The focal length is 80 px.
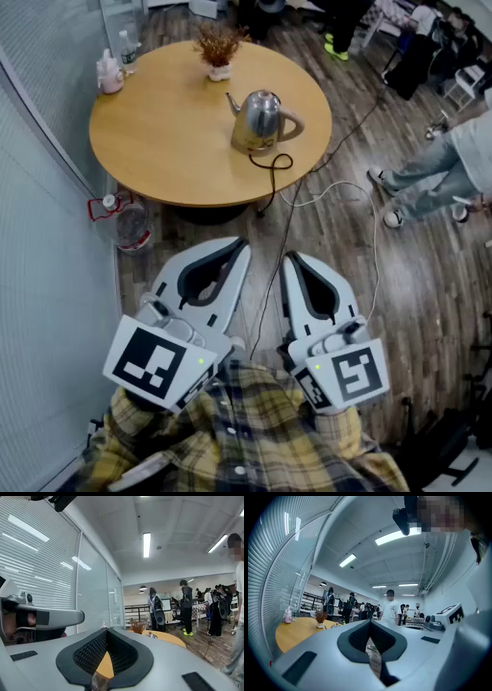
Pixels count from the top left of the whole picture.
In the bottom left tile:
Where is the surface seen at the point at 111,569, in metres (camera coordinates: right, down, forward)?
(-0.327, -0.773, 2.478)

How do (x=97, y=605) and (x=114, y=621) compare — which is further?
(x=114, y=621)

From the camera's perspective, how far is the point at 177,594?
22.729ft

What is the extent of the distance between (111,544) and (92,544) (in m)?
1.88

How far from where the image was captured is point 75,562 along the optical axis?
2.912ft

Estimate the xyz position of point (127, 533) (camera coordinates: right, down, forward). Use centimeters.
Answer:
(26.8, -220.2, 251.3)

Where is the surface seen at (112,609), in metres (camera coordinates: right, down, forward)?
(-0.252, 0.457, 2.152)

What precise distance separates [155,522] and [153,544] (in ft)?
3.89

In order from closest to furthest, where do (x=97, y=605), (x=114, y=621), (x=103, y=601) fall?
(x=97, y=605), (x=103, y=601), (x=114, y=621)

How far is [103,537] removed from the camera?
6.776 ft

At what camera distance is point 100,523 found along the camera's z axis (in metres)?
1.93

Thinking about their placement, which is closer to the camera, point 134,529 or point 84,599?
point 84,599

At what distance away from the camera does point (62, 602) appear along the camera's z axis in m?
0.66

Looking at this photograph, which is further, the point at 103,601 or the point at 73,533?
the point at 103,601

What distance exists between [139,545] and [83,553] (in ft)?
9.89

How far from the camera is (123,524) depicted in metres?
2.09

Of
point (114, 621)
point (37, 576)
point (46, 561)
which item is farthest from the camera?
point (114, 621)

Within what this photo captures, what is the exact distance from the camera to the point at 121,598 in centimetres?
366.6

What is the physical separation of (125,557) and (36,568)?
4.06 metres

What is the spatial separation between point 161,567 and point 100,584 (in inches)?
143.98

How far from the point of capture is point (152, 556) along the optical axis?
161.15 inches

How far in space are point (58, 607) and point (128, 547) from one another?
11.713ft

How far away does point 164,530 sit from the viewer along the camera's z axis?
253.8 cm
